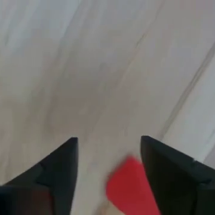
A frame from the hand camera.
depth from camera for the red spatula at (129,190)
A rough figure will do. About 0.16 m.
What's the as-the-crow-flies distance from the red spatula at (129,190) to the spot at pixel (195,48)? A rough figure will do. About 0.12 m.
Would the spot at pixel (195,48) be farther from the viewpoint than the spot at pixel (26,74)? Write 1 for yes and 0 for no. 1
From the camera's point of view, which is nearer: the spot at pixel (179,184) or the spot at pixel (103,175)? The spot at pixel (179,184).
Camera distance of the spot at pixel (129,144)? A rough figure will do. About 0.15 m.
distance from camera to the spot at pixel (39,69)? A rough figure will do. About 0.13 m.
